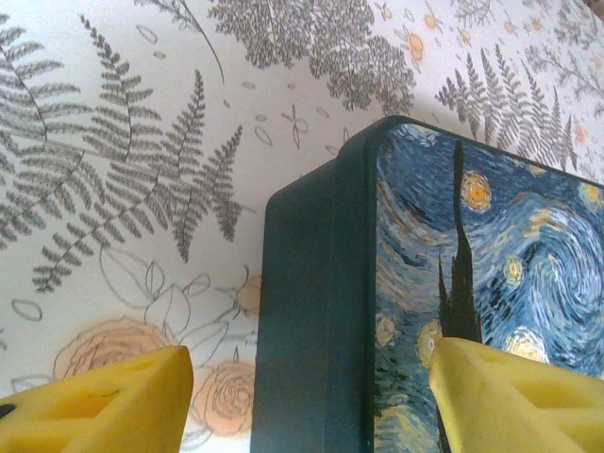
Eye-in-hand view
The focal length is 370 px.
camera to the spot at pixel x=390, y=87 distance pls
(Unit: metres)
I'd estimate 0.205 m.
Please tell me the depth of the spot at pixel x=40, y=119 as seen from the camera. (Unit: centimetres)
The depth is 12.4 cm.
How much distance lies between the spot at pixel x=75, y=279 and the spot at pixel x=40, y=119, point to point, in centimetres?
Approximately 5.6 cm.
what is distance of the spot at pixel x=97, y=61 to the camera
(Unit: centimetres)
The camera is 13.5 cm from the spot at pixel x=97, y=61.
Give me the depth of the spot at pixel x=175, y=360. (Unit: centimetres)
Close to 8.7 cm.
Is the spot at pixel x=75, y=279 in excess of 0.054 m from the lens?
Yes
